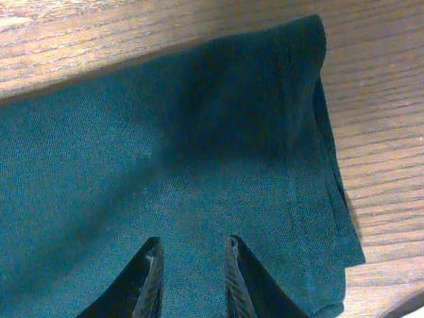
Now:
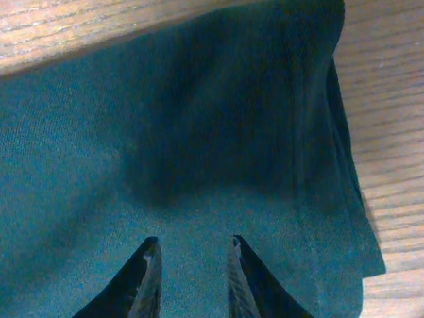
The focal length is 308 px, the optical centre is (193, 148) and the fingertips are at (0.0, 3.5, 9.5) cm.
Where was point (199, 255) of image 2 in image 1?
[204, 248]
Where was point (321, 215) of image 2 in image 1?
[309, 213]
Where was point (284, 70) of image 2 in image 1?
[277, 90]
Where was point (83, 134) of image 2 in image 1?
[105, 142]
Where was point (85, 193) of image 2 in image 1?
[105, 194]
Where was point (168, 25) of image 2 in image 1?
[178, 49]
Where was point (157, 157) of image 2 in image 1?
[167, 162]
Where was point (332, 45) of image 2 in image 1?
[319, 67]
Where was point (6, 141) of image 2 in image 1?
[38, 149]
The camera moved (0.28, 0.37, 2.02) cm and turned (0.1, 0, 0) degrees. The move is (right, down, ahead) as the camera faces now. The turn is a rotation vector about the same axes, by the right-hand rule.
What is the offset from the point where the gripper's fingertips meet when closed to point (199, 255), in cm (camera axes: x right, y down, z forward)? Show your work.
In image 1: (204, 248)
Lens distortion: small
Without the rotation = (204, 248) rotated by (-0.1, 0, 0) degrees = (204, 249)
Parallax in y = 249 - 255 = -6 px, too small to triangulate
Depth ~ 14.1 cm
Right of the camera = (x - centre x) * depth / focal length = (199 - 193) * 14.1 / 308 = 0.3 cm
Down from the camera = (y - centre y) * depth / focal length = (255 - 148) * 14.1 / 308 = 4.9 cm
From the fingertips = (right, down, depth) - fingertips = (0.3, 4.9, 14.1) - (0.0, 3.5, 9.5) = (0.3, 1.4, 4.6) cm
Between the fingers? no
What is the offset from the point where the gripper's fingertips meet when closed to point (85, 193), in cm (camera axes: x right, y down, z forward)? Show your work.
In image 1: (105, 194)
Lens distortion: small
Without the rotation = (105, 194) rotated by (-0.1, 0, 0) degrees = (105, 195)
Parallax in x = 105 - 85 = 20 px
Pixels from centre = 105 - 193 = -88 px
Depth = (focal length * move right - pixels from centre * move ahead) / parallax = (308 * 0.28 - (-88) * 2.02) / 20 = (86.24 - (-177.76)) / 20 = 264 / 20 = 13.2 cm
Right of the camera = (x - centre x) * depth / focal length = (85 - 193) * 13.2 / 308 = -4.6 cm
Down from the camera = (y - centre y) * depth / focal length = (193 - 148) * 13.2 / 308 = 1.9 cm
From the fingertips = (right, down, depth) - fingertips = (-4.6, 1.9, 13.2) - (0.0, 3.5, 9.5) = (-4.6, -1.6, 3.7) cm
Between the fingers? no
